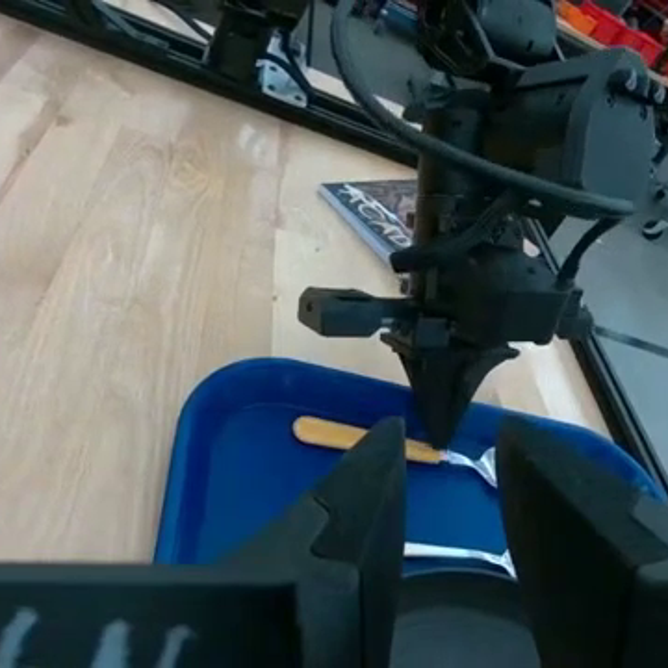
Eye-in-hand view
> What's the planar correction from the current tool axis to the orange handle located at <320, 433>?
5.4 centimeters to the left, then 12.9 centimeters down
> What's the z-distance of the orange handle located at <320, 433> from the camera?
Approx. 36.8 centimeters
